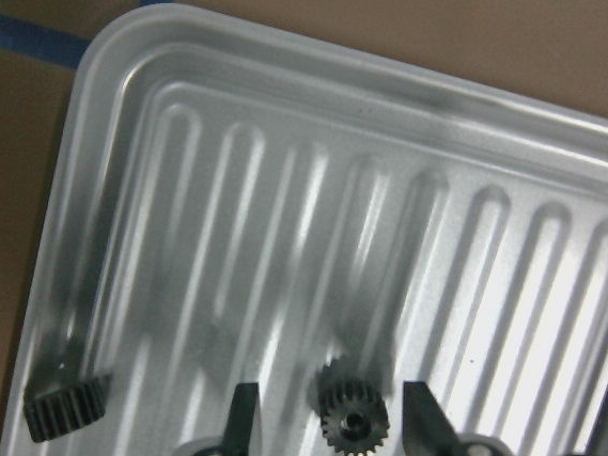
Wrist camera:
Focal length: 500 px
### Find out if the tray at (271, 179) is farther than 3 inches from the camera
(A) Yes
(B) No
A

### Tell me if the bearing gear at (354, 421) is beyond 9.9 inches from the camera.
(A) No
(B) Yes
A

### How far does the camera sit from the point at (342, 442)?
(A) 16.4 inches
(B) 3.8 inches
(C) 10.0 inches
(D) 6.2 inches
D

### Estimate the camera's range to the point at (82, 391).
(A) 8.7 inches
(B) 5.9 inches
B

